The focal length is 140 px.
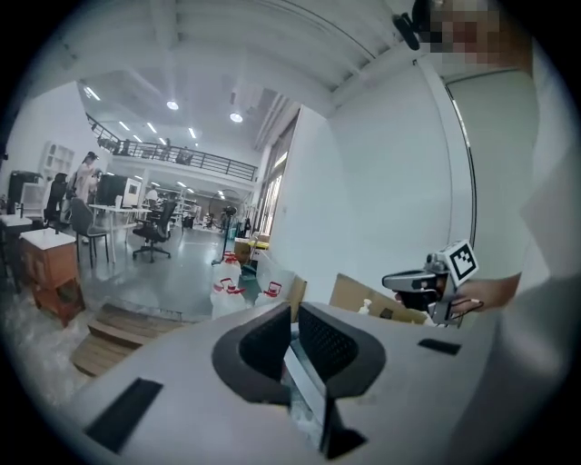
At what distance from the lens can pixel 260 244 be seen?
2457 millimetres

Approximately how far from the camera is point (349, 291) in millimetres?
829

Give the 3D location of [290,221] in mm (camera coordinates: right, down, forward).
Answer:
(-17, -150, 1920)

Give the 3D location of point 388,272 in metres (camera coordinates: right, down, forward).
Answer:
(0.524, 0.219, 0.640)

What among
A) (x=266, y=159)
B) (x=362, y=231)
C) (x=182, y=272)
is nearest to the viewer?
(x=362, y=231)

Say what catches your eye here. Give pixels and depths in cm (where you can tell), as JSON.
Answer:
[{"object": "white wall", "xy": [364, 173], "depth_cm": 88.8}, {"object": "brown cabinet", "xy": [48, 261]}, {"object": "cardboard sheet", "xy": [359, 292], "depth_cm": 75.4}]

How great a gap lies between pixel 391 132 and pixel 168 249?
389.4cm

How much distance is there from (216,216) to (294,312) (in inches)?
245.16

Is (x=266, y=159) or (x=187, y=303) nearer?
(x=187, y=303)

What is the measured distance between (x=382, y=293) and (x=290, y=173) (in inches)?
86.77

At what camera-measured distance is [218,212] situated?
240.77 inches

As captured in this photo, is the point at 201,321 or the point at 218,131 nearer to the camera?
the point at 201,321

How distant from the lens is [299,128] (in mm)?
2330

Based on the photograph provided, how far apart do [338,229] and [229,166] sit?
21.788ft

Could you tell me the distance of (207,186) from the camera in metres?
5.859

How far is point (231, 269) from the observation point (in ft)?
4.340

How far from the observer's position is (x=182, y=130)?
4.425m

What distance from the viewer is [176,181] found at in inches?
209.43
